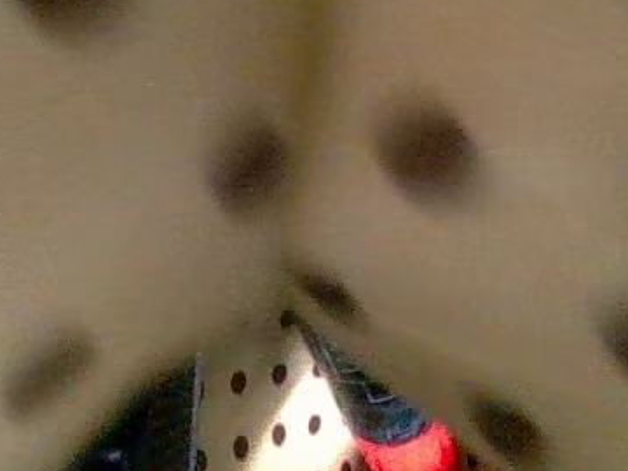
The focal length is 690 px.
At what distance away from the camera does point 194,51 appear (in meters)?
0.059

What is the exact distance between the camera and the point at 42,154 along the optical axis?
2.09 inches

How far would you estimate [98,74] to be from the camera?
2.16 inches

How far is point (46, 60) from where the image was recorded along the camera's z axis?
0.173 ft

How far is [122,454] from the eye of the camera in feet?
0.198

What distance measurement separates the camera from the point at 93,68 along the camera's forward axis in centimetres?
5.5
